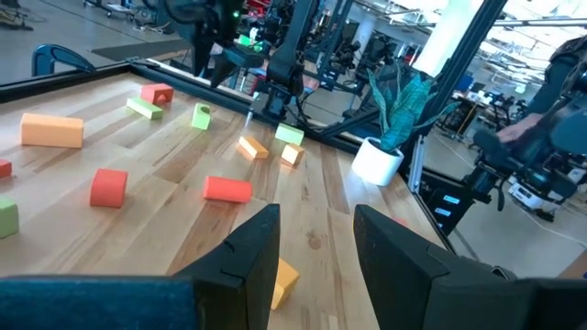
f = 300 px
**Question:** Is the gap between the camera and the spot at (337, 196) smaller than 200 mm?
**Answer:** no

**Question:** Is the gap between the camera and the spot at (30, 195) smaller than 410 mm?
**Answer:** yes

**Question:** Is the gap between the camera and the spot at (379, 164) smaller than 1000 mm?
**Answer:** yes

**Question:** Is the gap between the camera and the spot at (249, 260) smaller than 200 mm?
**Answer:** yes

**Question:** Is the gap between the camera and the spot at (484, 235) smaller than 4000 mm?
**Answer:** yes

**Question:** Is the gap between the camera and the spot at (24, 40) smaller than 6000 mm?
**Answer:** yes

